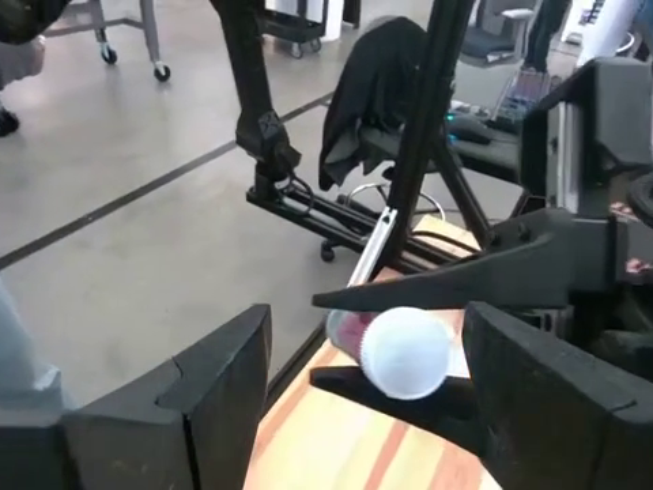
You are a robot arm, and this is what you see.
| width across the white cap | 0.027 metres |
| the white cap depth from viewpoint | 0.130 metres |
